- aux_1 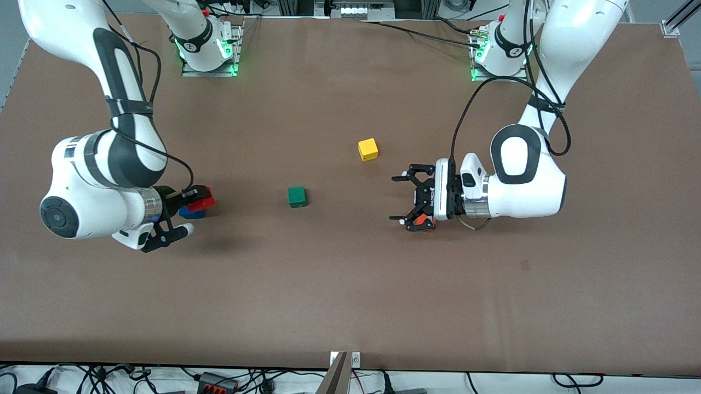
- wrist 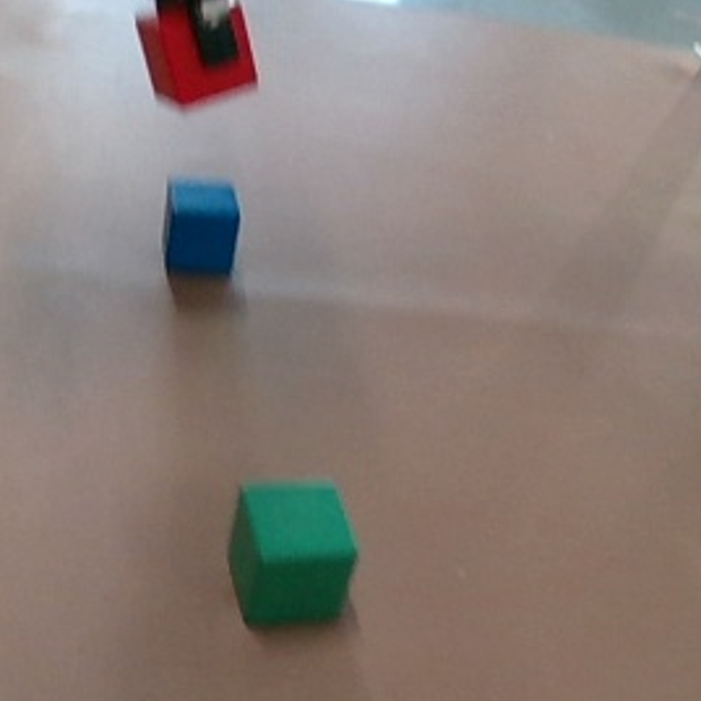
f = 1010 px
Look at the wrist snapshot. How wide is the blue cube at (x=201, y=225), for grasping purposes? ~2.0 inches
